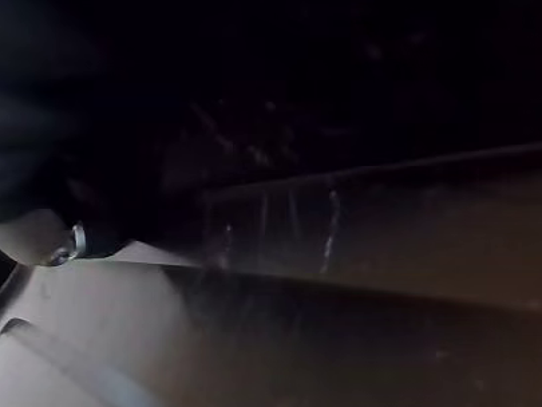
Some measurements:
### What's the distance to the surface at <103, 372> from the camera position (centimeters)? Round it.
approx. 12 centimeters

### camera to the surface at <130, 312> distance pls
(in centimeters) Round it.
approx. 11 centimeters

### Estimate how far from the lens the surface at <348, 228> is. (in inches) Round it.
approx. 4 inches

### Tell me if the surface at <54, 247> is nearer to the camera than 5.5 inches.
yep

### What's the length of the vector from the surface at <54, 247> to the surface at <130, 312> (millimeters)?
approx. 28 millimeters

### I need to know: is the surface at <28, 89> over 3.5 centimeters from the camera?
yep

